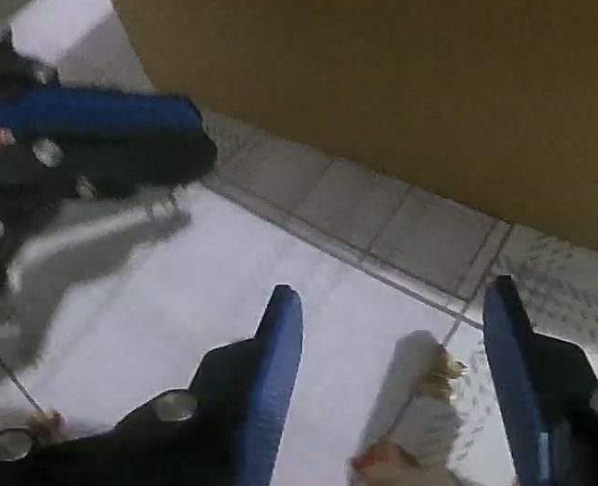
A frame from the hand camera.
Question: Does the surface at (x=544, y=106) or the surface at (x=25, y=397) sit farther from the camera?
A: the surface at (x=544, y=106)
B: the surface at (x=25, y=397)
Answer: B

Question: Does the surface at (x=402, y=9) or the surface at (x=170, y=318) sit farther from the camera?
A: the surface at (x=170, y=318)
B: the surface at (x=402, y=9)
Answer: A

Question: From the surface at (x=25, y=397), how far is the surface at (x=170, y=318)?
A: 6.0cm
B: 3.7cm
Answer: A

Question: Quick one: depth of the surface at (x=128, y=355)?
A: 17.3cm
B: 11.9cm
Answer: A

